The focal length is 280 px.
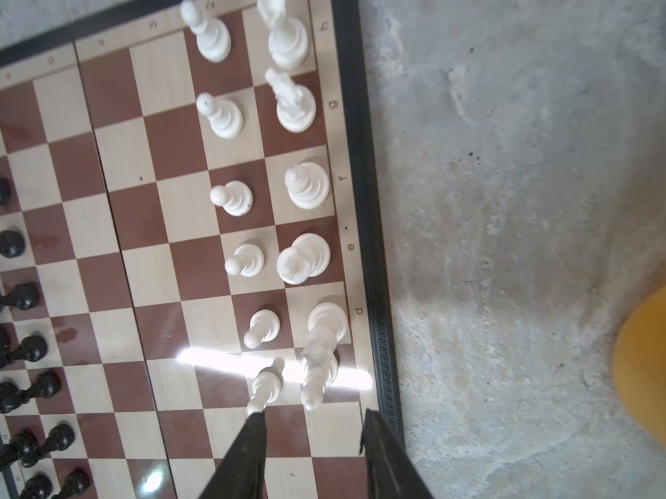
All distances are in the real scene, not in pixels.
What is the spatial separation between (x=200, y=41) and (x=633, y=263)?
0.227 m

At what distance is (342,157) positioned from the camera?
0.137 meters

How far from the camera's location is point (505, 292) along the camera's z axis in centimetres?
15.0

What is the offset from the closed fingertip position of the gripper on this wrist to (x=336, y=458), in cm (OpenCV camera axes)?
(1.0, 5.3, 6.1)

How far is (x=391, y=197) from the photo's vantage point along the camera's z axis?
151mm

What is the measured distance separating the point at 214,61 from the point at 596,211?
19.4 centimetres

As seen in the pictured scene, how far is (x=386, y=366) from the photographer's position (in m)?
0.144

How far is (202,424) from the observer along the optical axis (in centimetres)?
15.9

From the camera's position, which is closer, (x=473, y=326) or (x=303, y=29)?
(x=303, y=29)

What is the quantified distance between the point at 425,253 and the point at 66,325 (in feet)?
0.727

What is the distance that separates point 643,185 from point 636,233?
2.0cm

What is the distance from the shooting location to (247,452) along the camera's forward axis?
6.7cm

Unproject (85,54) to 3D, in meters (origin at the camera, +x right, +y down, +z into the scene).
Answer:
(-0.131, -0.097, 0.146)

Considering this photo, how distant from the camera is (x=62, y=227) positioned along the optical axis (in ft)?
0.515

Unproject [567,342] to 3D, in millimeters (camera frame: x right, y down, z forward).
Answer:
(119, 45, 148)

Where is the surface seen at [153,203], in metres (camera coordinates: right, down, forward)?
(-0.099, -0.023, 0.149)

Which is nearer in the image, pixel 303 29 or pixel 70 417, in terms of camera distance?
pixel 303 29

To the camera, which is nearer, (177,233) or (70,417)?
(177,233)

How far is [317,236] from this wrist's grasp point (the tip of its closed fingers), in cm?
7.7

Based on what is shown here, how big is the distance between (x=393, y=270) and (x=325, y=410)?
0.080m

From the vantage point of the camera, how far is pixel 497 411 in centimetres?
15.5

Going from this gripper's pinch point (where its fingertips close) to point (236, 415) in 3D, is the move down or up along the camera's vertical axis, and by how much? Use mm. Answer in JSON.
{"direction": "down", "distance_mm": 35}

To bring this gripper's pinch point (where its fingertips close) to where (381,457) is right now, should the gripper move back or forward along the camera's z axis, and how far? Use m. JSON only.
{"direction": "back", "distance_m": 0.020}

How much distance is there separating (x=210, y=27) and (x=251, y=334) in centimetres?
13.3

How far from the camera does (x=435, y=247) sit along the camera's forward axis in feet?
0.497
